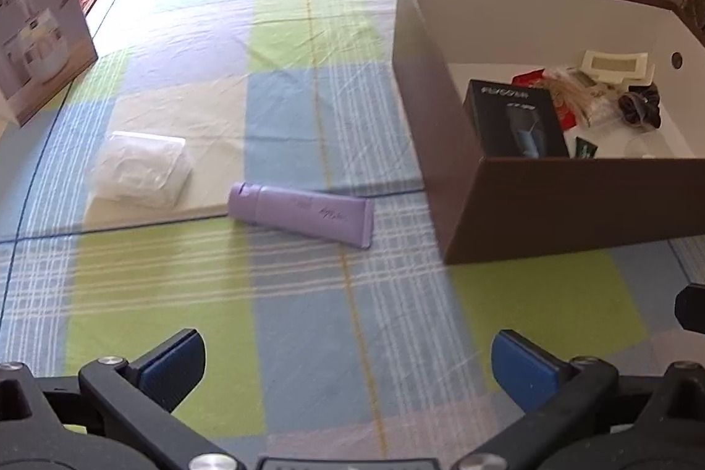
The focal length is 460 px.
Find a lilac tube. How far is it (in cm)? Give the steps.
Pixel: (302, 214)
Endpoints: (227, 205), (372, 224)
Span in pixels = sqrt((372 - 227)**2 + (224 - 205)**2) = 146 px
Physical span ~ 11.4 cm
Distance = focal length * physical span / span in pixels = 460 * 11.4 / 146 = 35.9 cm
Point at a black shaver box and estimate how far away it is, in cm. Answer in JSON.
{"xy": [515, 126], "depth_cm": 36.3}
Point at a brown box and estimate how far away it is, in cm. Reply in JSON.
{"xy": [574, 206], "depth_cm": 28.7}
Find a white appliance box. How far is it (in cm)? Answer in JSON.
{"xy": [15, 21], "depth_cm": 34.4}
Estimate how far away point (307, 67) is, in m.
0.471
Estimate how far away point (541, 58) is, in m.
0.477
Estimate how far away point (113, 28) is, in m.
0.521
